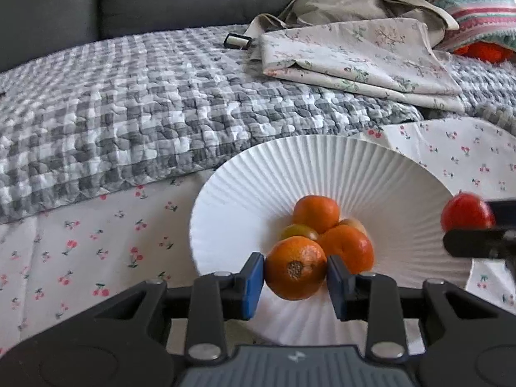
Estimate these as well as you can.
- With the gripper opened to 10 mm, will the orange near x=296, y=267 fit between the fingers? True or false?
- False
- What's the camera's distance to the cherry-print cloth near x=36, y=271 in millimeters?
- 198 mm
